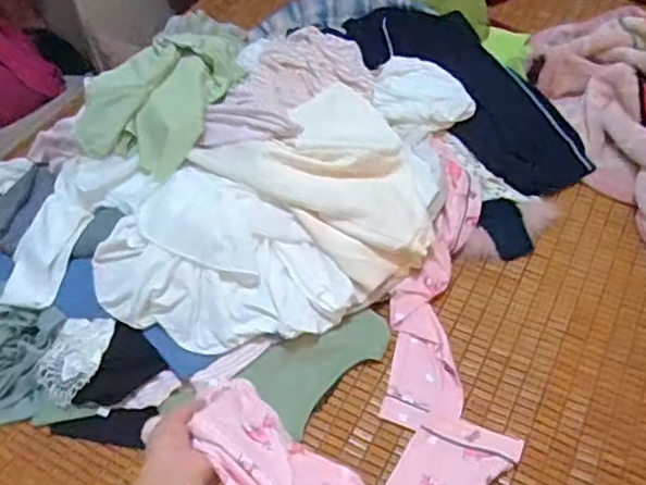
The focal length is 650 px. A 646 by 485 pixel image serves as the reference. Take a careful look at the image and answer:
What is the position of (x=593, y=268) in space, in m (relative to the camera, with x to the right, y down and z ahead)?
(0.473, 0.045, 1.145)

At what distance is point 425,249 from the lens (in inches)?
41.29

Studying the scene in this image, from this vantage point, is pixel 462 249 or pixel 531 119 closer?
pixel 462 249

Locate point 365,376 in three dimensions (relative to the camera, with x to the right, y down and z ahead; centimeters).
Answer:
(6.6, 20.7, 100.9)

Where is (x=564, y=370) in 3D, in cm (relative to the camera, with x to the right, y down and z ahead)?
(37.5, 19.8, 101.3)

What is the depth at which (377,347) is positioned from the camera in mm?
1039

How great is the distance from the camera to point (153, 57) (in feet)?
3.908

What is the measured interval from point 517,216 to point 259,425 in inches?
28.31

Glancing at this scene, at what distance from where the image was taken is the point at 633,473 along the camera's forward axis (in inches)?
35.61

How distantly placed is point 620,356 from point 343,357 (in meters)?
0.434

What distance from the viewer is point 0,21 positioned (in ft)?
6.946

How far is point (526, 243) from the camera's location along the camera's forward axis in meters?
1.174

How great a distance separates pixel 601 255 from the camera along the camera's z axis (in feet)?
3.816

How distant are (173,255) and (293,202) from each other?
0.207 metres

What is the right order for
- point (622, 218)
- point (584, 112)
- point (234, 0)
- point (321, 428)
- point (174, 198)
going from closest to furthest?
point (321, 428), point (174, 198), point (622, 218), point (584, 112), point (234, 0)

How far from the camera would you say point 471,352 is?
1.034m

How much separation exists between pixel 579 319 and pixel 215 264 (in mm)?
598

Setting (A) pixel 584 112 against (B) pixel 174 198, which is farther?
(A) pixel 584 112

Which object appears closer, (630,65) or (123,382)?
(123,382)

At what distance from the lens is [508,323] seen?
107.5cm

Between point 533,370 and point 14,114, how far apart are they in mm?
2095

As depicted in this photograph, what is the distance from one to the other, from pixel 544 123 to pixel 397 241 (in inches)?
21.21

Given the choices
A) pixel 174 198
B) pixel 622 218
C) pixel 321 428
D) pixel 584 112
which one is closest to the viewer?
pixel 321 428
